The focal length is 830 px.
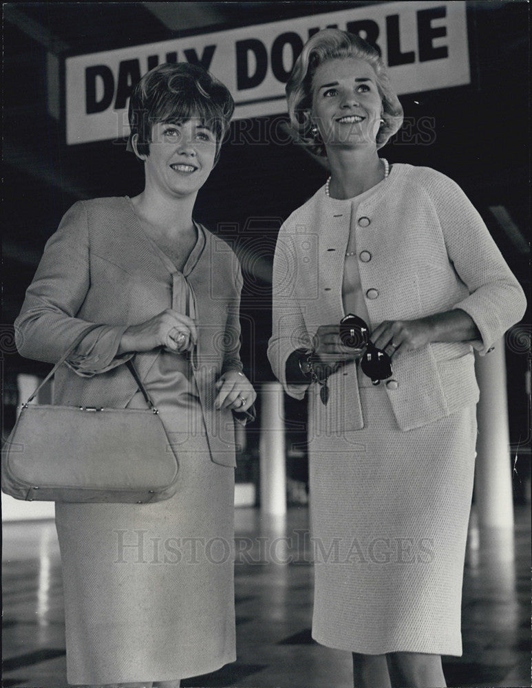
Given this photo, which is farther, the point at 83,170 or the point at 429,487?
the point at 83,170

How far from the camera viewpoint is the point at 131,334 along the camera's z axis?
9.27 ft

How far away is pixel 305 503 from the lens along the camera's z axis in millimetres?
2928

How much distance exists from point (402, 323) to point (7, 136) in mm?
1678

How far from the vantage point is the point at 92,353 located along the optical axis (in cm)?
282

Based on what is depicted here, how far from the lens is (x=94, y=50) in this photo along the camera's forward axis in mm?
3217

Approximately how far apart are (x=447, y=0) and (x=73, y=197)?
1585 millimetres

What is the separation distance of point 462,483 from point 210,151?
1.46 metres

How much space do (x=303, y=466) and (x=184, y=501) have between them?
43 cm

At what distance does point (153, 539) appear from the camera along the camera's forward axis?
2852mm

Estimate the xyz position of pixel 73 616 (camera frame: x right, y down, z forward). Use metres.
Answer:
(-0.65, 0.92, 2.81)

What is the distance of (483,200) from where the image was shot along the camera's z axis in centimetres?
298

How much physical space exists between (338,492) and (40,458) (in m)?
0.98

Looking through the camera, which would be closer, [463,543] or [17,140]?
[463,543]

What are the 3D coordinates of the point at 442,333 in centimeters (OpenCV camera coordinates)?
(57, -3, 270)

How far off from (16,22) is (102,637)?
230 cm

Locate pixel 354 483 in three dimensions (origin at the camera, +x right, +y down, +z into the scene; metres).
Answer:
(0.29, 0.46, 2.74)

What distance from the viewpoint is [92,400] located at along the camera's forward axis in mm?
2824

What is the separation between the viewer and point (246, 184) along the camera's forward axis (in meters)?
3.08

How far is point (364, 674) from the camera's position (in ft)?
8.93
